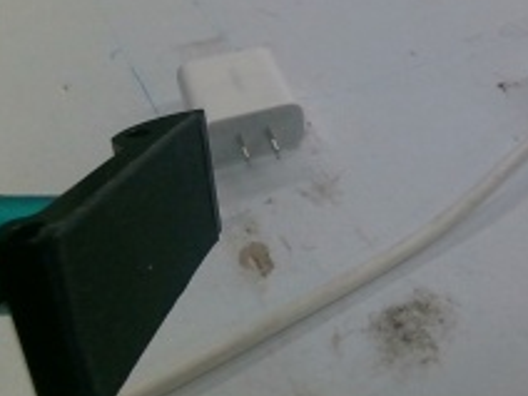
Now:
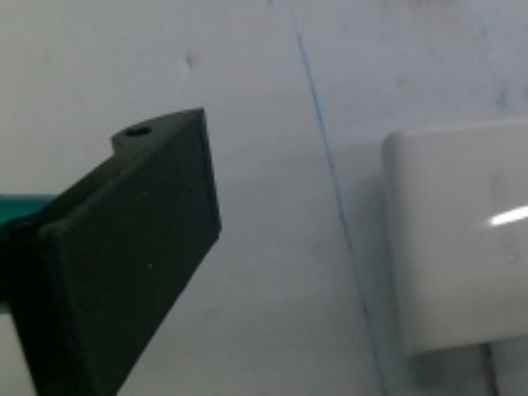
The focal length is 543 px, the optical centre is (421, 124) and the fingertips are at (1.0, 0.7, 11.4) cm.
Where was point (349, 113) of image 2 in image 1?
[164, 91]
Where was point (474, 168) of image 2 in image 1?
[220, 69]
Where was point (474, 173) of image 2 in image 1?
[220, 70]
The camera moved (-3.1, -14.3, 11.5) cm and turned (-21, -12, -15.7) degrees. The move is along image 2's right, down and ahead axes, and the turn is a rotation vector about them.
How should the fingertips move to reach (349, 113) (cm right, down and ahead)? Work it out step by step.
Same point in image 1: (164, 91)
Lens distortion: small
Without the rotation = (164, 91) rotated by (21, 12, 15.7) degrees = (318, -170)
Disparity in y = -170 − 113 = -283 px
Pixels from centre = -170 − 124 = -294 px
Depth = (focal length × move down − pixels from centre × move ahead) ÷ disparity = (543 × (-14.3) − (-294) × 11.5) ÷ (-283) = (-7764.9 − (-3381)) ÷ (-283) = -4383.9 ÷ (-283) = 15.5 cm
Right of the camera = (x − centre x) × depth ÷ focal length = (349 − 421) × 15.5 ÷ 543 = -2.1 cm
Down from the camera = (y − centre y) × depth ÷ focal length = (113 − 124) × 15.5 ÷ 543 = -0.3 cm
From the fingertips = (right, down, depth) − fingertips = (-2.1, -0.3, 15.5) − (1.0, 0.7, 11.4) = (-3.1, -1.0, 4.1) cm
Between the fingers? no
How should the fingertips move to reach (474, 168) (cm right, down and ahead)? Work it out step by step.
Same point in image 1: (220, 69)
Lens distortion: small
Without the rotation = (220, 69) rotated by (21, 12, 15.7) degrees = (377, -182)
Disparity in y = -182 − 168 = -350 px
Pixels from centre = -182 − 124 = -306 px
Depth = (focal length × move down − pixels from centre × move ahead) ÷ disparity = (543 × (-14.3) − (-306) × 11.5) ÷ (-350) = (-7764.9 − (-3519)) ÷ (-350) = -4245.9 ÷ (-350) = 12.1 cm
Right of the camera = (x − centre x) × depth ÷ focal length = (474 − 421) × 12.1 ÷ 543 = 1.2 cm
Down from the camera = (y − centre y) × depth ÷ focal length = (168 − 124) × 12.1 ÷ 543 = 1.0 cm
From the fingertips = (right, down, depth) − fingertips = (1.2, 1.0, 12.1) − (1.0, 0.7, 11.4) = (0.2, 0.3, 0.7) cm
Between the fingers? maybe
